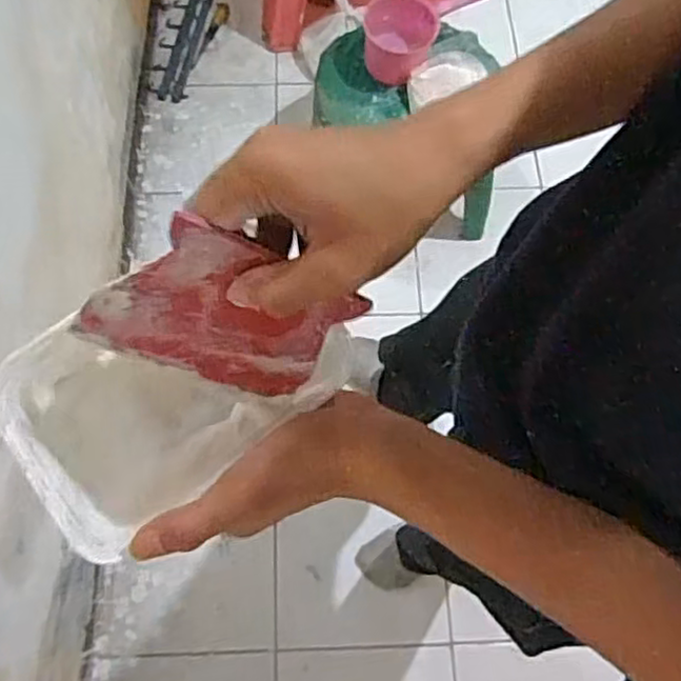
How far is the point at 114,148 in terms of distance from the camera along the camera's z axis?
4.246ft

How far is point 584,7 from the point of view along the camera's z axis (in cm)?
181.3

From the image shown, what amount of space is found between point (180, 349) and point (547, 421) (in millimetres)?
200

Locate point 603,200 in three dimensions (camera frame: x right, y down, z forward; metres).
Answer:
(0.146, -0.080, 0.389)

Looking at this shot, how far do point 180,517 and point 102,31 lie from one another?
111.6 centimetres

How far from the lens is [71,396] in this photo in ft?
1.324

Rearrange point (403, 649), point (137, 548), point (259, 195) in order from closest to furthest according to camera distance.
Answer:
point (259, 195)
point (137, 548)
point (403, 649)

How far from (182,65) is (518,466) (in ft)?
5.077

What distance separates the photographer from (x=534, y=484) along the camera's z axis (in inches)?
14.70

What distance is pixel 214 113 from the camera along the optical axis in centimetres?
162.5

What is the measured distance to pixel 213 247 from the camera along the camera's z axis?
1.032ft

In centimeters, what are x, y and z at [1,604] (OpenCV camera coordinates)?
(-38.5, 29.2, 84.6)

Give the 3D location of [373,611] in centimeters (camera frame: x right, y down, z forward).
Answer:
(5.6, 45.4, 129.9)

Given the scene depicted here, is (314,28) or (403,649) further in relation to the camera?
(314,28)

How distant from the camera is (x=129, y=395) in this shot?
41.2 centimetres

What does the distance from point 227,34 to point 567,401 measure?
1.567m

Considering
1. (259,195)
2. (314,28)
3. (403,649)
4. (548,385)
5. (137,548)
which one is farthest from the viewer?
(314,28)

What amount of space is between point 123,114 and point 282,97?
1.488 ft

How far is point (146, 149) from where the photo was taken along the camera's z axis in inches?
62.29

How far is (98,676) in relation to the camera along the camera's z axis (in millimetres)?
1188

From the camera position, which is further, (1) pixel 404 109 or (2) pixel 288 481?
(1) pixel 404 109

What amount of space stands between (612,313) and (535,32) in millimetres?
1654
